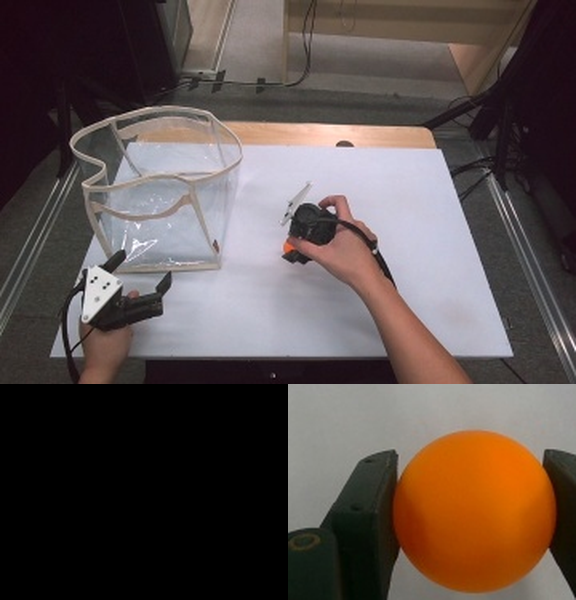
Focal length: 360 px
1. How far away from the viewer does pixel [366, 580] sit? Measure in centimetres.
8.1 centimetres
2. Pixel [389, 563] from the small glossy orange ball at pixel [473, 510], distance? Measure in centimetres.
2.5 centimetres
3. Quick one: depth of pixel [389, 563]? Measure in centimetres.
9.0 centimetres
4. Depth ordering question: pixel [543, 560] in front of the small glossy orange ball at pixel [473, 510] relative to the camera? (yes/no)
no
